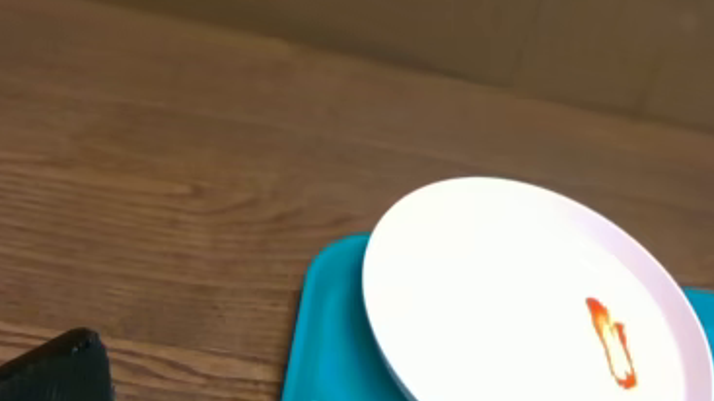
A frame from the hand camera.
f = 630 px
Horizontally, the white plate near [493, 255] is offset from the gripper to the right.
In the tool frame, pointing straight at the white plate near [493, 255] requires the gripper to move down.
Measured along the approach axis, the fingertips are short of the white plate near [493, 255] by 0.234 meters.
